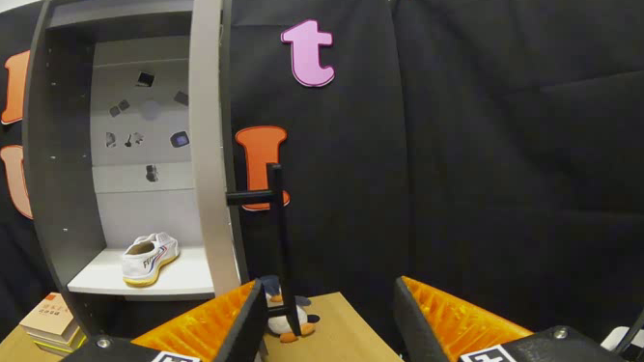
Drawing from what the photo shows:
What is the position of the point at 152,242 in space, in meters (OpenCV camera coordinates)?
(-0.334, 0.147, 0.553)

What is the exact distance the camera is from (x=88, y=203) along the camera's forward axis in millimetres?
599

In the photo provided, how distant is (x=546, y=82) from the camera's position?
2.037 feet

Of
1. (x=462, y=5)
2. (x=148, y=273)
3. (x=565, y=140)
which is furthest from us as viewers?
(x=462, y=5)

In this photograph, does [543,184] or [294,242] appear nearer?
[543,184]

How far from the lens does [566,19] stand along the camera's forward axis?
0.503 metres

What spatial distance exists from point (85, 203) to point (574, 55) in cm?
122.1

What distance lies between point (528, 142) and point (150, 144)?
98.1cm

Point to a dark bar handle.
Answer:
[277, 218]

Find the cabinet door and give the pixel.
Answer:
[210,111]

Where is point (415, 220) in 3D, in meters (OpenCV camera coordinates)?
(0.370, 0.186, 1.214)

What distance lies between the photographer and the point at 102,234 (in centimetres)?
66.3

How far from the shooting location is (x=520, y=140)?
73.9cm

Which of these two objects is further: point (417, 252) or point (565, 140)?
point (417, 252)

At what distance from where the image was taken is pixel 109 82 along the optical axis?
0.640 m

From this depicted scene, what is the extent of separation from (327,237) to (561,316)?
83.4cm

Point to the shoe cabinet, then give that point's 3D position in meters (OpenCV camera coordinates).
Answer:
(59, 160), at (-0.515, -0.029, 0.461)

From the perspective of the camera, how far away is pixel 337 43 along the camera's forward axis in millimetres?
1070

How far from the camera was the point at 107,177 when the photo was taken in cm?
66.2

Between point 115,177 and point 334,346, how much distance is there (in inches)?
28.61
